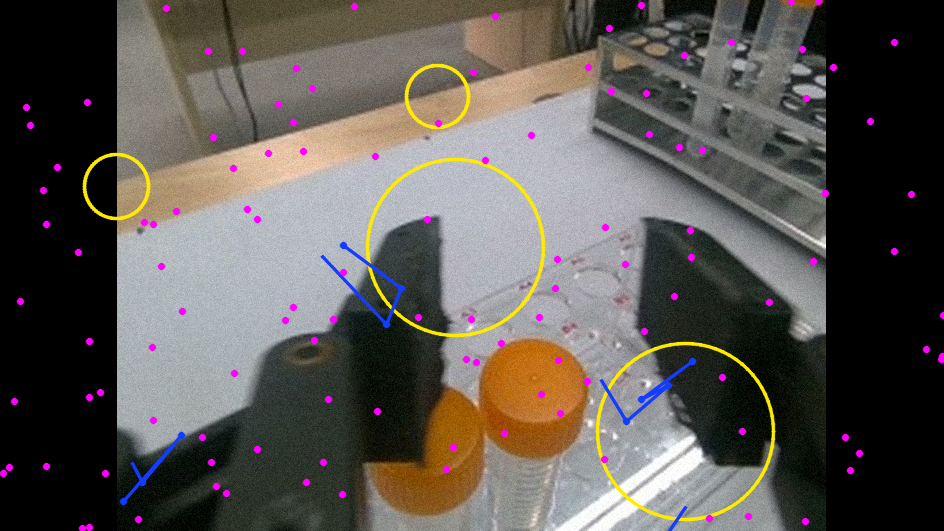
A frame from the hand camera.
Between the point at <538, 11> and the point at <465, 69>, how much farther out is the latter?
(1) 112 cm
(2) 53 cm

2

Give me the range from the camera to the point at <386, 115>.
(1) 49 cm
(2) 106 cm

1

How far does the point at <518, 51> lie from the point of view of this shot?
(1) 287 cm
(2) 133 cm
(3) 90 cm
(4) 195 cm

4

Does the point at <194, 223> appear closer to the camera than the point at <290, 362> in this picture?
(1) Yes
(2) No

2

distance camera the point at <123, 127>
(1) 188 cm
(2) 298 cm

1

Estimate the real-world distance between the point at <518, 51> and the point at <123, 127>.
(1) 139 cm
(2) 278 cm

1

